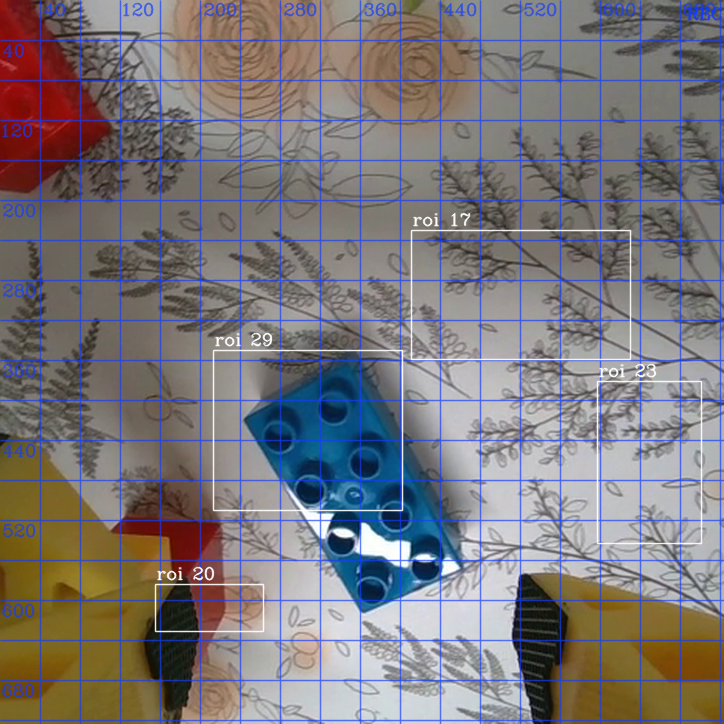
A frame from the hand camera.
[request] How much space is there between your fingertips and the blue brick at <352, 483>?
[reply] about 6.5 cm
